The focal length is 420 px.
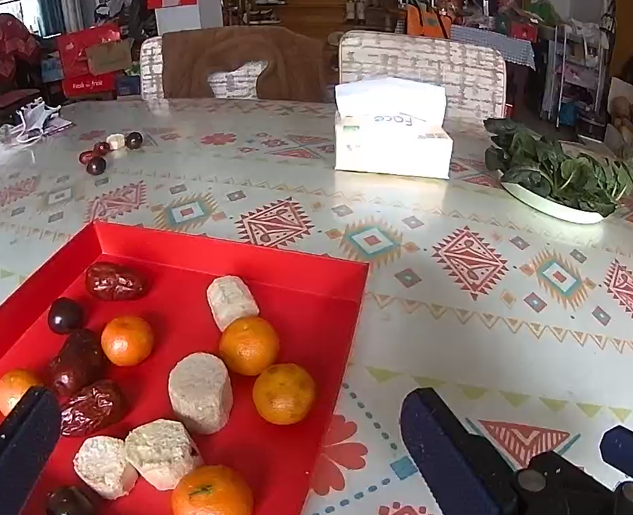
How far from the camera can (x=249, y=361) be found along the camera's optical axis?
0.230 m

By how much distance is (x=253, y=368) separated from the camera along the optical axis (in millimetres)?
231

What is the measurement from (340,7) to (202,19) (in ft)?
5.091

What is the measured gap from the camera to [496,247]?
379 millimetres

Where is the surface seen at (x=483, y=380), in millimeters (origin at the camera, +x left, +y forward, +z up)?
(-113, 252, -77)

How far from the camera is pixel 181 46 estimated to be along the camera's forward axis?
916 millimetres

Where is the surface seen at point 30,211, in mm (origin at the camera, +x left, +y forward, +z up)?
(333, 409, 58)

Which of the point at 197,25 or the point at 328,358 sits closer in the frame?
the point at 328,358

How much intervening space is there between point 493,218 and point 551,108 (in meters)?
3.811

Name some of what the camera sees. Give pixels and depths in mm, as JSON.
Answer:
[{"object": "red dates", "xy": [91, 405], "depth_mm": 190}, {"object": "dark round fruit", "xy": [71, 511], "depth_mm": 141}, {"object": "red tray", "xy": [322, 328], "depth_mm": 280}]

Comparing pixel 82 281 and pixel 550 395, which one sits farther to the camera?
pixel 82 281

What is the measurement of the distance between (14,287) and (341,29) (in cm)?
358.3

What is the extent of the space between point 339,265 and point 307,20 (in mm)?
3694

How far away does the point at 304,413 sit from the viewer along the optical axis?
0.206 m

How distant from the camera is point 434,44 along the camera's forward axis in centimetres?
86.8

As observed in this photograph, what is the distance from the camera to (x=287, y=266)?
30.1 centimetres

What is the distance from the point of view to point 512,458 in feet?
0.671
